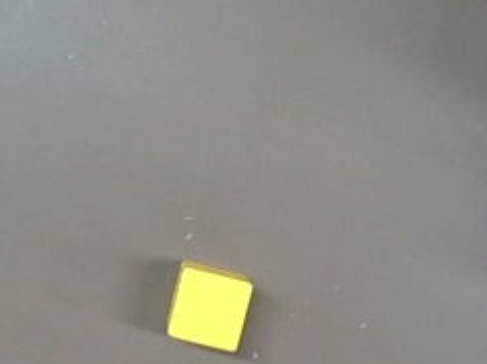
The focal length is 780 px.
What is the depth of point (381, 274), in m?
0.581
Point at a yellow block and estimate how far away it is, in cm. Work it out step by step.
Pixel: (210, 300)
Edges: (200, 344), (219, 270)
Size in pixels = sqrt((219 - 200)^2 + (344 - 270)^2) = 76 px
Real size ≈ 5.3 cm
Depth = focal length * real size / size in pixels = 780 * 5.3 / 76 = 54.4 cm
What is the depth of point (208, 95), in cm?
56.4
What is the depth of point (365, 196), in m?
0.574
